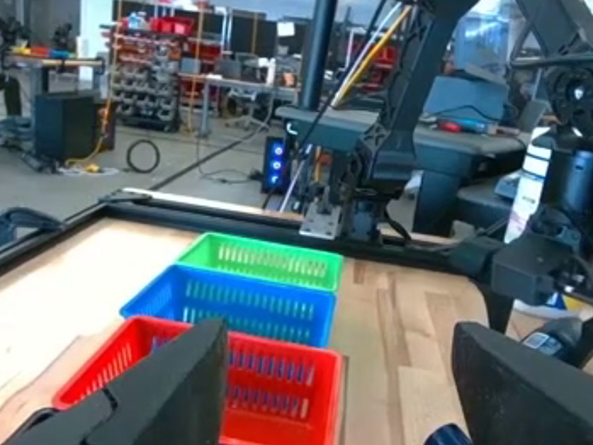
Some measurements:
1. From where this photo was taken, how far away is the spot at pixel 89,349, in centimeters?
approximately 41 cm
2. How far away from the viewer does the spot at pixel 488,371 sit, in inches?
approximately 4 in
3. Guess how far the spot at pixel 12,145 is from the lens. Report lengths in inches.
approximately 129 in
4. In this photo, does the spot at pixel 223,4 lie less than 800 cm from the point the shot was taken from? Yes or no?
yes
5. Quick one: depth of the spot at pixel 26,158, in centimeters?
approximately 326 cm
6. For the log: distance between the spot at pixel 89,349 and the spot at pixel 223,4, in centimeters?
approximately 380 cm
